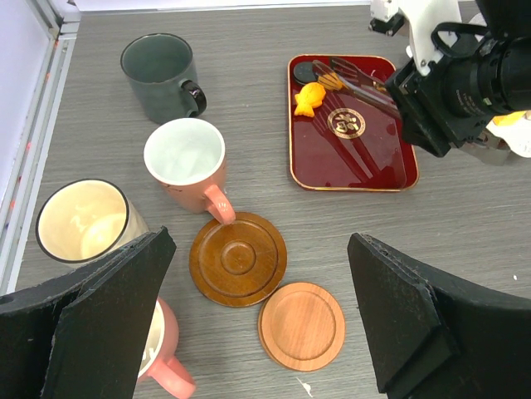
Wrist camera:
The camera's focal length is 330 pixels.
If the cream mug near x=87, y=219 is going to bump into the pink mug near x=185, y=150 by moving sideways, it has to move which way in the picture, left or right?

Right.

Seen from the camera, which direction should I sweep my arm to get from the pink mug near x=185, y=150 over to the cream mug near x=87, y=219: right or left?

Left.

To spot the dark mug near x=158, y=61 near the beginning of an edge-to-edge sweep of the photo, should the sweep begin at the right or left edge?

Left.

